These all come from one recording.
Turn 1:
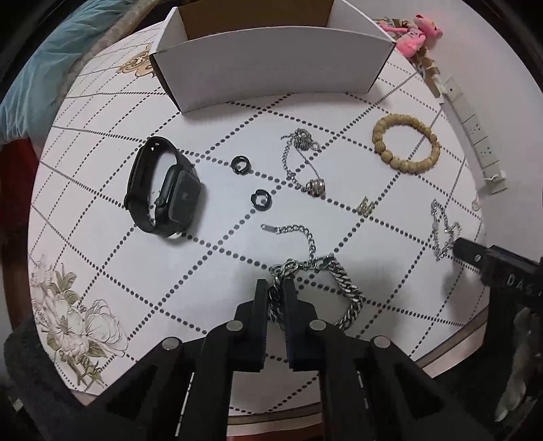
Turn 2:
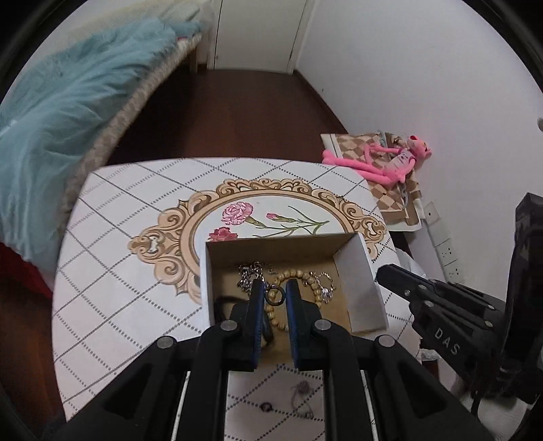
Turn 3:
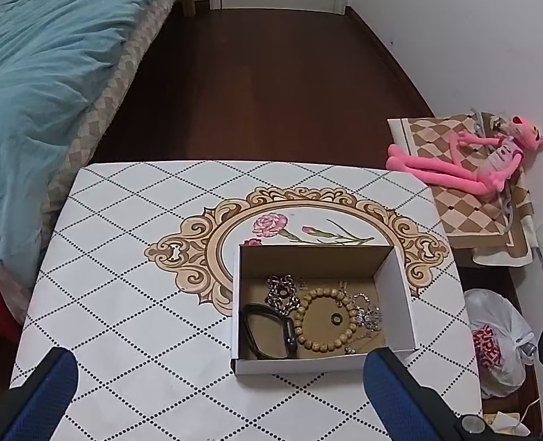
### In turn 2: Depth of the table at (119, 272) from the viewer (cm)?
21.7 cm

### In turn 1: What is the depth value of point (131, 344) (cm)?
11.7 cm

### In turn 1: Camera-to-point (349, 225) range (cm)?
13.7 cm

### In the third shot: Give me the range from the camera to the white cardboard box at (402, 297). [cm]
34.6 cm

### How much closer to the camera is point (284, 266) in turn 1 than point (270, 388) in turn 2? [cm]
5.9 cm

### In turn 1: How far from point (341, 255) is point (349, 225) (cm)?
2.1 cm

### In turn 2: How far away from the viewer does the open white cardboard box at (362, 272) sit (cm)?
22.6 cm

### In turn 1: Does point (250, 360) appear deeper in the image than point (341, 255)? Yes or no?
No

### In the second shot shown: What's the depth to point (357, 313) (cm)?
23.3 cm

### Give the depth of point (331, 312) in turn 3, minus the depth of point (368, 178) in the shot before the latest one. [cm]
-35.3 cm

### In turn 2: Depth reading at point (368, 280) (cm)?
21.5 cm

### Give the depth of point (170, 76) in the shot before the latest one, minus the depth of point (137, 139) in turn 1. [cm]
130.1 cm

